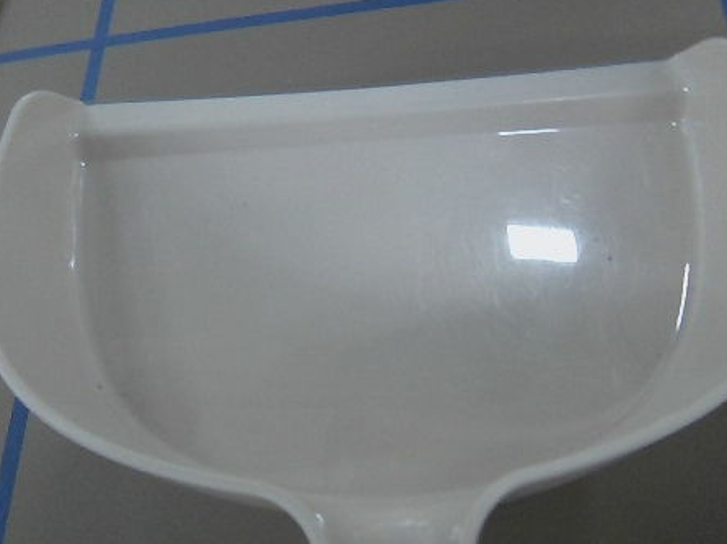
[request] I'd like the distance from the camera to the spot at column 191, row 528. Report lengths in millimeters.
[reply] 339 millimeters
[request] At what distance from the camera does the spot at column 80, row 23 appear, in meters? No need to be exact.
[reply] 0.53 meters
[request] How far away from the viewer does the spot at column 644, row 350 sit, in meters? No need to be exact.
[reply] 0.22 meters
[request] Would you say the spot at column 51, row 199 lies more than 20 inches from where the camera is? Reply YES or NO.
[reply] NO
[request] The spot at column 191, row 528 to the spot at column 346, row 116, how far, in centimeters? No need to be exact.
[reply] 20 centimeters
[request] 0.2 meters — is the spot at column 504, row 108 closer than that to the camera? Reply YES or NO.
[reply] NO
